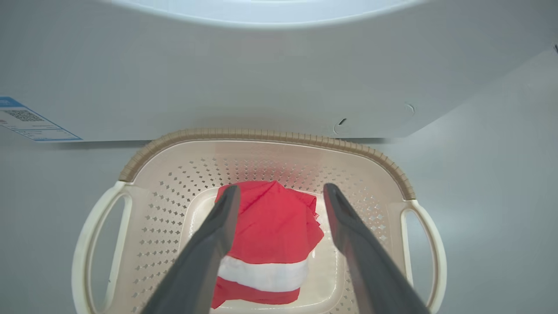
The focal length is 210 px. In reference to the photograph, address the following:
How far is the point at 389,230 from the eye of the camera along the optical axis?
0.196m

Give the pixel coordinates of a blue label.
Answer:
(30, 124)

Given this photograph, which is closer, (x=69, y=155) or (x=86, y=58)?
(x=86, y=58)

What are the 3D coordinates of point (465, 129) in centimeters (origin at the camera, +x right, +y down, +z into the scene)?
(40.0, -8.7, 44.5)

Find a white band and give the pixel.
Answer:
(261,275)

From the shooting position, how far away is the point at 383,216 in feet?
0.668

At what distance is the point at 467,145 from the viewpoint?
0.434m

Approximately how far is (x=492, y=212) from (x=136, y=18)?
1.971 ft

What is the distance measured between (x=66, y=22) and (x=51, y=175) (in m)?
0.257

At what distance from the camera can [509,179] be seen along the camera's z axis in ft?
1.421

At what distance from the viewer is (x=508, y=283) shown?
361mm

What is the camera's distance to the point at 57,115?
209 mm

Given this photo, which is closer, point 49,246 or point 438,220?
point 49,246

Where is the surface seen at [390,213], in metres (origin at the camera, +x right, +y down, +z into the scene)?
(0.103, 0.041, 0.197)

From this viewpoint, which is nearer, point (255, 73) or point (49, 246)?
point (255, 73)

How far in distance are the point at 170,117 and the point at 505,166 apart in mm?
651

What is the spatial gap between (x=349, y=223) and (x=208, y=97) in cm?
20.0

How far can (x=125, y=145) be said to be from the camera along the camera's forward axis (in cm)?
30.3

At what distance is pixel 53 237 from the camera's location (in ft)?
0.839
